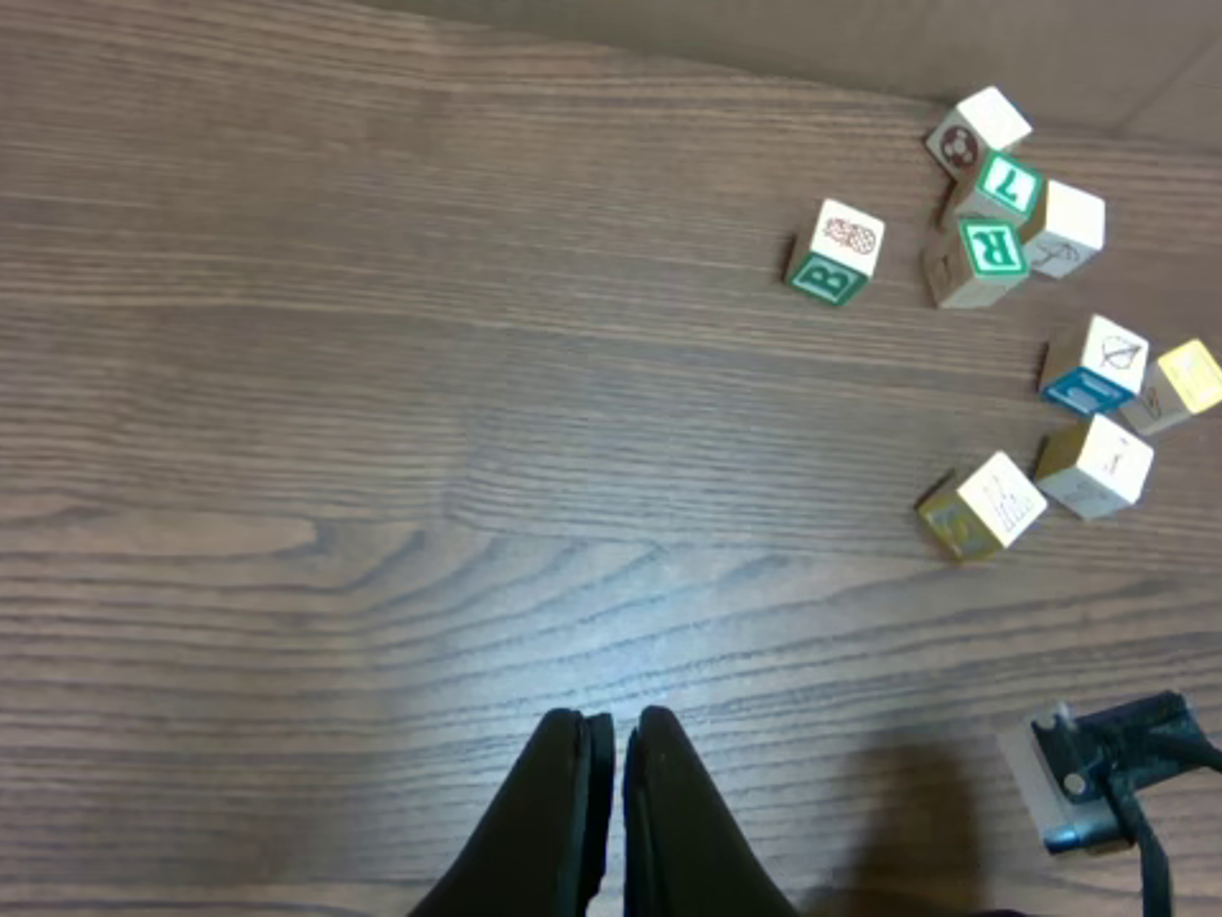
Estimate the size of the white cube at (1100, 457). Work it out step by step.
Physical size ≈ 3.9 cm
Opposite edges: (1069, 506), (1119, 429)
Size in pixels = sqrt((1119 - 1069)^2 + (506 - 429)^2) = 92 px
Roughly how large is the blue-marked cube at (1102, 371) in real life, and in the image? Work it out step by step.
Physical size ≈ 4.3 cm
Opposite edges: (1050, 345), (1138, 389)
Size in pixels = sqrt((1138 - 1050)^2 + (389 - 345)^2) = 98 px
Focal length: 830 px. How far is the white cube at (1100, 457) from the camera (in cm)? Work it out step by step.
Distance = focal length * physical size / size in pixels = 830 * 3.9 / 92 = 35.2 cm
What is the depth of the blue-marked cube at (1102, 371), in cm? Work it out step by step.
Distance = focal length * physical size / size in pixels = 830 * 4.3 / 98 = 36.4 cm
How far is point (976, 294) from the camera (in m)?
0.387
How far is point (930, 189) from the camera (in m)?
0.422
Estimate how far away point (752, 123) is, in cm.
41.3
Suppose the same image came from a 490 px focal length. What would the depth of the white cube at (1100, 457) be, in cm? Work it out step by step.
Distance = focal length * physical size / size in pixels = 490 * 3.9 / 92 = 20.8 cm
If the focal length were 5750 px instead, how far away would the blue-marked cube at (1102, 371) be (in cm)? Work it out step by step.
Distance = focal length * physical size / size in pixels = 5750 * 4.3 / 98 = 252.3 cm
